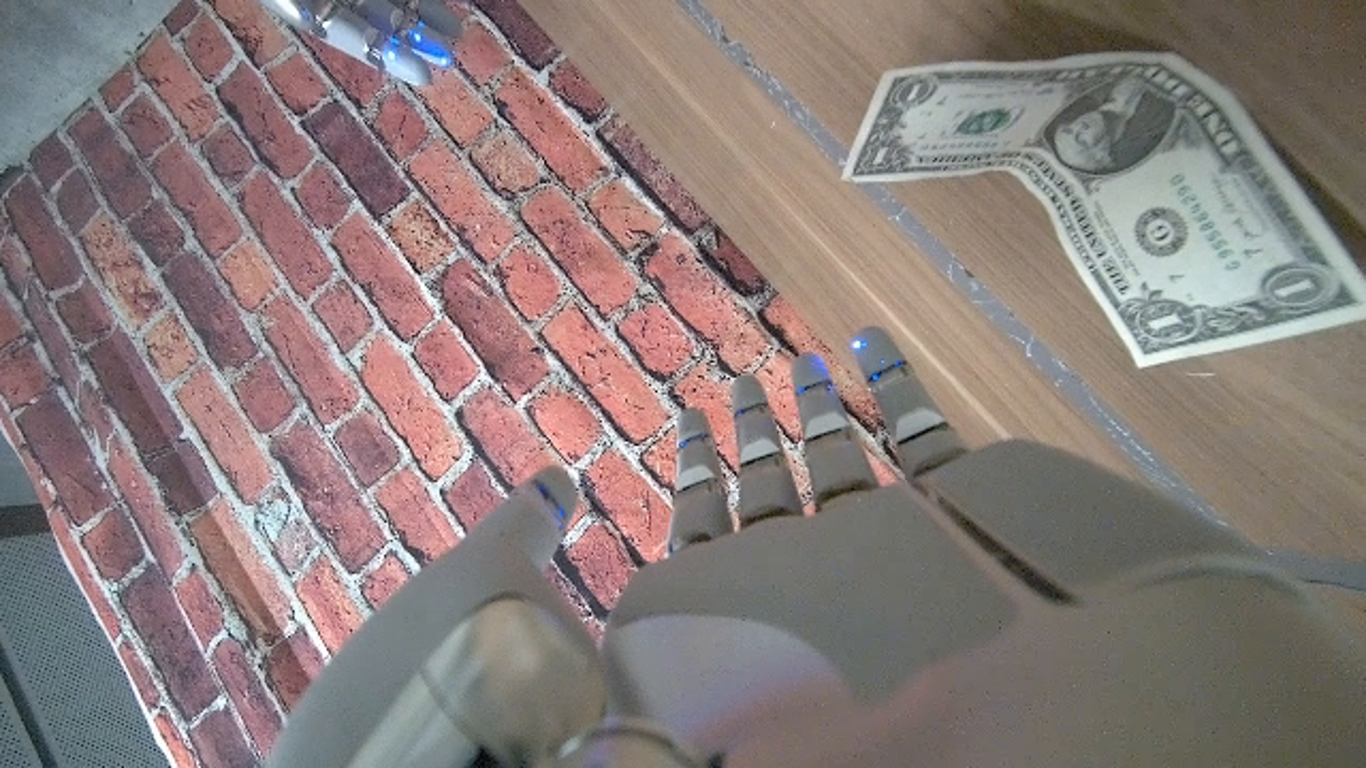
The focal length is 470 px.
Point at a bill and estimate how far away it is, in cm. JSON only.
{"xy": [1110, 182], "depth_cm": 16.3}
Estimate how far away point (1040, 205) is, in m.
0.191
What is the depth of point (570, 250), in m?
0.563
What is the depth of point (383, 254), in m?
0.593
